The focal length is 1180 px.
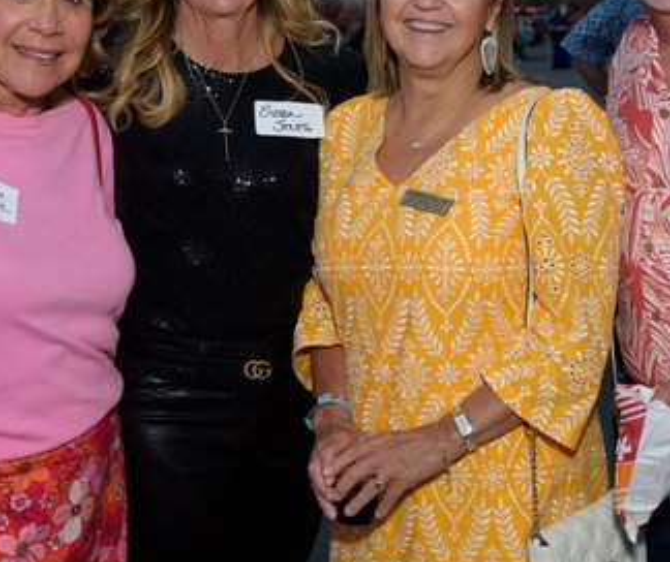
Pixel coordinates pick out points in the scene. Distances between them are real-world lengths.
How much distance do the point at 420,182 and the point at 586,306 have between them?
0.40 meters

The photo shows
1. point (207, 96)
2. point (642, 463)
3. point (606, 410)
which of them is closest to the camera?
point (642, 463)

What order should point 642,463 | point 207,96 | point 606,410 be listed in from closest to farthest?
point 642,463 < point 207,96 < point 606,410

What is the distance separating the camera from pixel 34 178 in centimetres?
224

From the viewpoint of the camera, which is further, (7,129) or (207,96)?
(207,96)

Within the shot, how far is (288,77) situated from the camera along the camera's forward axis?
9.01 ft

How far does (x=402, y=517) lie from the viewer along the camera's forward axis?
2.37 m

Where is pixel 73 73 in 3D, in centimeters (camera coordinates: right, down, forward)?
(-53, -42, 239)

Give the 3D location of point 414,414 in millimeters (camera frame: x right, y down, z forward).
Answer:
(155, 258, 2288)

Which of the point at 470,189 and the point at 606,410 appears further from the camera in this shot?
the point at 606,410

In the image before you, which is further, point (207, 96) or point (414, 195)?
point (207, 96)

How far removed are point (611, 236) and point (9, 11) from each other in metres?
1.21

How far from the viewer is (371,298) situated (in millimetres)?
2339

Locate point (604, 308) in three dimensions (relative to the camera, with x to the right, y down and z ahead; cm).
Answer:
(50, 5, 218)

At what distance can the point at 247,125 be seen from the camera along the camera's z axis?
2654mm

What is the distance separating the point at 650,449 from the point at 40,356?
112cm

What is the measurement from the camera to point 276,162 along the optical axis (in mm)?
2656

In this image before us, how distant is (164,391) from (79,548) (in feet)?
1.38

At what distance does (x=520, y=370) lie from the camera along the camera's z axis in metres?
2.17

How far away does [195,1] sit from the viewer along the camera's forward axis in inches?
107

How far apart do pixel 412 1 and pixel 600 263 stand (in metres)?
0.67

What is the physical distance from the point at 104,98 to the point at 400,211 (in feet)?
2.48

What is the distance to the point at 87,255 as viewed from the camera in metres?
2.28
